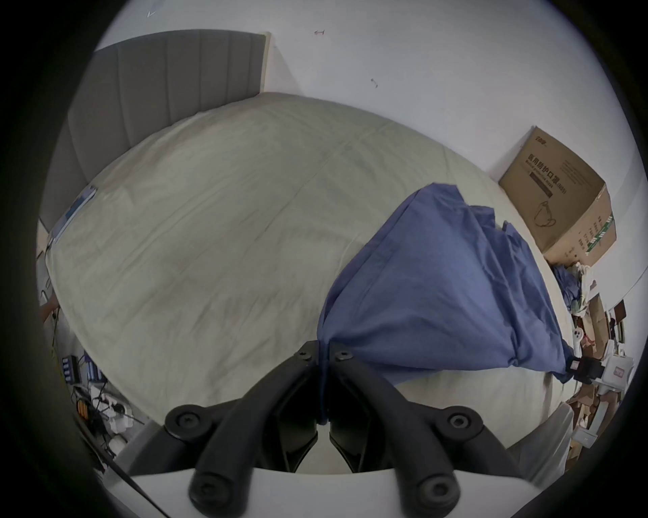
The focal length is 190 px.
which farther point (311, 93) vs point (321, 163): Point (311, 93)
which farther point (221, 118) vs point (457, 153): Point (457, 153)
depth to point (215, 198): 9 inches
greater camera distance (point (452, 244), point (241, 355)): Point (452, 244)
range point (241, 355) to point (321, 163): 12 inches
